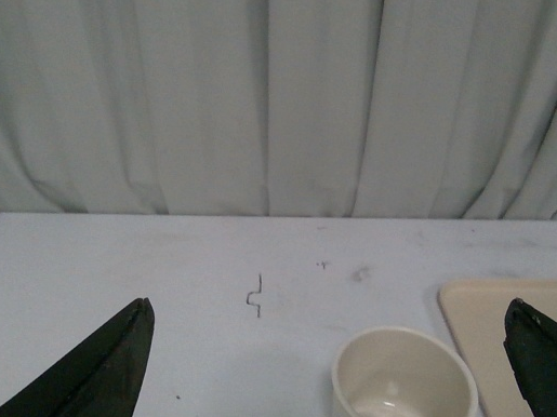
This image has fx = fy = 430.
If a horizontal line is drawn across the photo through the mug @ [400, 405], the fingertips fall above it.
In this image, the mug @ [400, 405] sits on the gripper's right.
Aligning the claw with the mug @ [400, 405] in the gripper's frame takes 9.2 cm right and 25.3 cm down.
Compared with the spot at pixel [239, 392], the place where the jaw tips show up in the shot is higher.
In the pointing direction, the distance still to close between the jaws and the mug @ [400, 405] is 15.4 cm.
